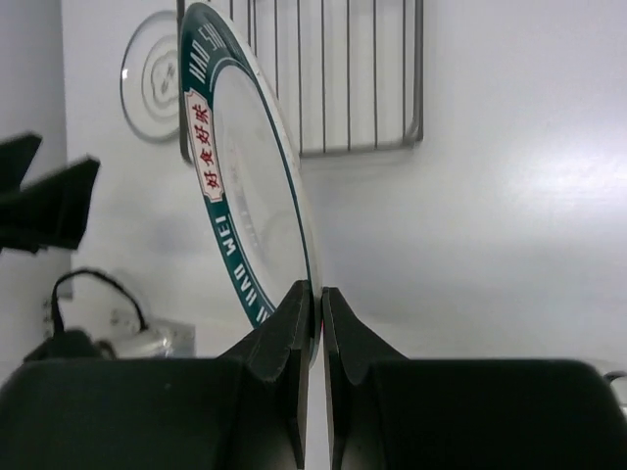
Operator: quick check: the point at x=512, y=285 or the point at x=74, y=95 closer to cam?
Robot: The point at x=512, y=285
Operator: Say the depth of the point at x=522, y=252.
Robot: 34.4 cm
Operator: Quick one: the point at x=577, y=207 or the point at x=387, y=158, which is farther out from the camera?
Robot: The point at x=387, y=158
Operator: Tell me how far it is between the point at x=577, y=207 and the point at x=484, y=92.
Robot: 13.0 cm
